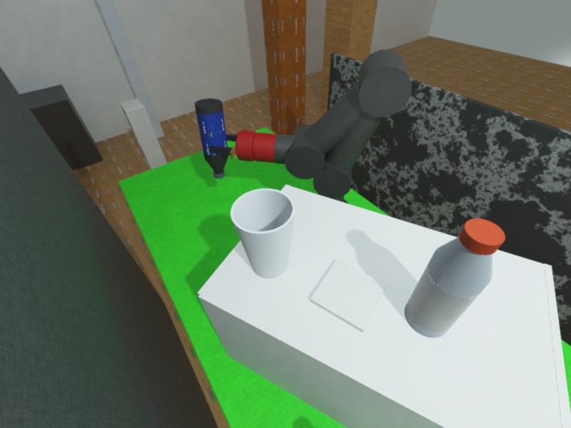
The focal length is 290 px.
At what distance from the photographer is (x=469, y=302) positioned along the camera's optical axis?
274 millimetres

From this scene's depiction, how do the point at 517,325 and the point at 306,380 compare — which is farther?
the point at 306,380

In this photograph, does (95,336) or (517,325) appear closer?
(517,325)

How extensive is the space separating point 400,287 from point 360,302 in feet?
0.20

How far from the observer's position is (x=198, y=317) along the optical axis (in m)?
0.60

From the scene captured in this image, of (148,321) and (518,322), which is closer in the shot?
(518,322)

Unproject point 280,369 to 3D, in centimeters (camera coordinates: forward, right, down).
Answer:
(42.3, -0.7, 23.0)

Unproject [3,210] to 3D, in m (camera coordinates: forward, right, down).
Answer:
(0.334, -0.329, -0.005)

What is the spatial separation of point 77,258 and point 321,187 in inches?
19.63

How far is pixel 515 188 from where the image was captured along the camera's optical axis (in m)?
0.82

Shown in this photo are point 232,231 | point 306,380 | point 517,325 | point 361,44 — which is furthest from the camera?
point 361,44

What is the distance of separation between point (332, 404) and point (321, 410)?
7.4 cm

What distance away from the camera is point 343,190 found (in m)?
0.67

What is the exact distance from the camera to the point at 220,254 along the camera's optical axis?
72.0 centimetres

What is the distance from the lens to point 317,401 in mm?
444

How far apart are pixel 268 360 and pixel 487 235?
1.098ft

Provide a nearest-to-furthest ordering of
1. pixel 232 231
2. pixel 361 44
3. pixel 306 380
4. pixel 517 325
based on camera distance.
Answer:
pixel 517 325
pixel 306 380
pixel 232 231
pixel 361 44

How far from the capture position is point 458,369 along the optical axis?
0.31m

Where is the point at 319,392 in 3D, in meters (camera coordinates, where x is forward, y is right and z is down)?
(0.406, 0.048, 0.254)

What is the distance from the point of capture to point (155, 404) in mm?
506

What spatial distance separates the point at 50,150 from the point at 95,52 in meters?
2.11

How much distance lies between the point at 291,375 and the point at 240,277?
0.16 meters

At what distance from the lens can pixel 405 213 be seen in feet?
3.97
